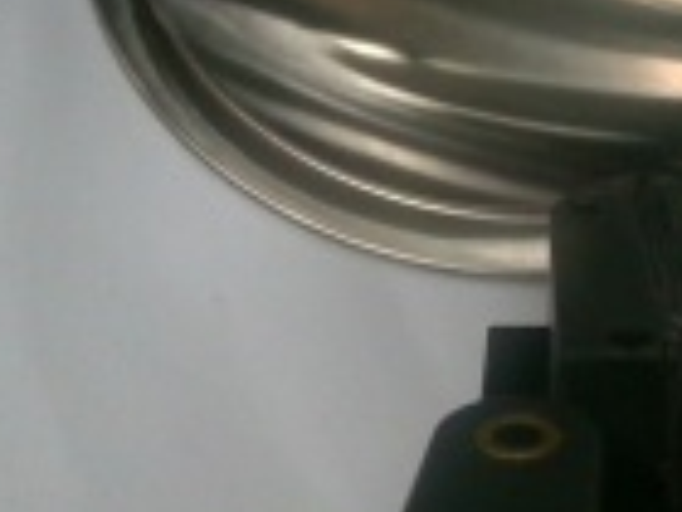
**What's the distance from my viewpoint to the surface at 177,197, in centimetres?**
17.0 cm.

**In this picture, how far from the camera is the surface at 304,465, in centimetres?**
15.3 cm.

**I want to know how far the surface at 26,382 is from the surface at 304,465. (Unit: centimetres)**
4.2 cm.

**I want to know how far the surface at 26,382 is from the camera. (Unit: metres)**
0.162 m.

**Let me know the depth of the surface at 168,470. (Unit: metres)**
0.156 m.

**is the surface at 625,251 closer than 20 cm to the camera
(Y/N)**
Y.

